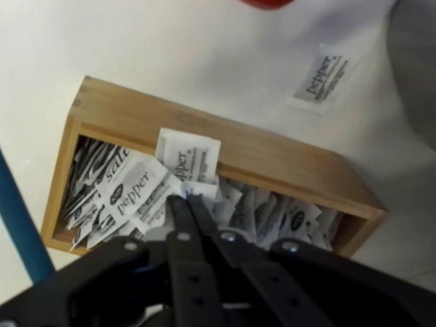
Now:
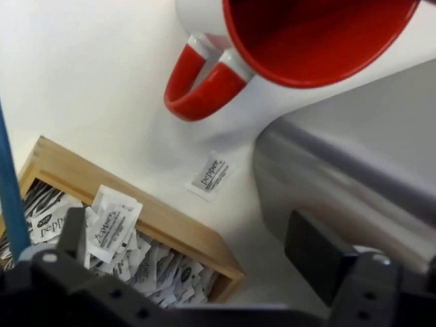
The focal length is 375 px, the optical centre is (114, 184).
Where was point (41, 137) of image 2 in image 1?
[86, 78]
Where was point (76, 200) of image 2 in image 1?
[136, 152]
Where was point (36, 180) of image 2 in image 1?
[82, 136]
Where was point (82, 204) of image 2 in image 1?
[145, 155]
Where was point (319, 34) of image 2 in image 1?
out of view
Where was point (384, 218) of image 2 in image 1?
out of view
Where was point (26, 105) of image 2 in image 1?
[60, 43]
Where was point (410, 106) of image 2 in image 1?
out of view
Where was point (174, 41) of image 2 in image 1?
out of view
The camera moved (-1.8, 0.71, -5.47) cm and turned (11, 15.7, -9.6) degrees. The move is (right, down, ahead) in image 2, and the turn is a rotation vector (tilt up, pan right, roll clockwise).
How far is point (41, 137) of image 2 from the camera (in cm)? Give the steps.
Same point in image 1: (86, 78)
Lens distortion: small
Without the rotation = (86, 78) rotated by (-11, -15.7, 9.6) degrees = (-6, 137)
Shift in x = -6 - 41 = -47 px
Pixels from centre = -6 - 114 = -120 px
Depth = (focal length · move right - pixels from centre · move ahead) / shift = (375 · (-1.8) - (-120) · (-5.47)) / (-47) = (-675 - 656.4) / (-47) = -1331.4 / (-47) = 28.3 cm
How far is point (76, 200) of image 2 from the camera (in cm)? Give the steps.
Same point in image 1: (136, 152)
Lens distortion: small
Without the rotation = (136, 152) rotated by (-11, -15.7, 9.6) degrees = (31, 220)
Shift in x = 31 - 76 = -45 px
Pixels from centre = 31 - 114 = -83 px
Depth = (focal length · move right - pixels from centre · move ahead) / shift = (375 · (-1.8) - (-83) · (-5.47)) / (-45) = (-675 - 454.01) / (-45) = -1129.01 / (-45) = 25.1 cm
